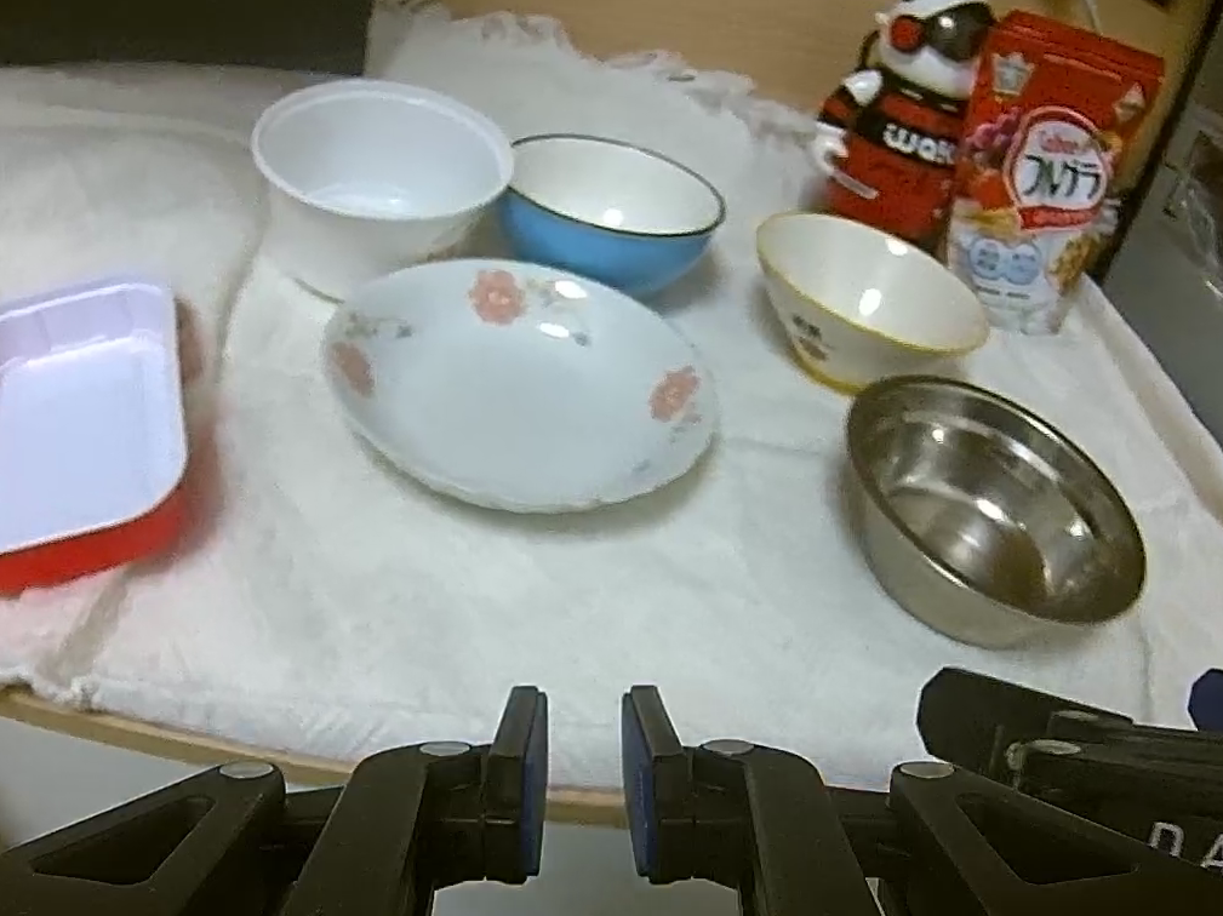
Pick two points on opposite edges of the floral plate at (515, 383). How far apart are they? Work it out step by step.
Actual size ≈ 18.4 cm
Opposite edges: (330, 381), (715, 393)
Size in pixels = √((715 - 330)² + (393 - 381)²) = 385 px
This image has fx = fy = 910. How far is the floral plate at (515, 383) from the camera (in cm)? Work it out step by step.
Depth = focal length · actual size / size in pixels = 910 · 18.4 / 385 = 43.5 cm
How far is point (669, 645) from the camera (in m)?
0.363
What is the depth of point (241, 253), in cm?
47.3
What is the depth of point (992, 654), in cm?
39.3
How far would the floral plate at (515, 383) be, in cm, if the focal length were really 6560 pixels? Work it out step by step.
Depth = focal length · actual size / size in pixels = 6560 · 18.4 / 385 = 313.5 cm
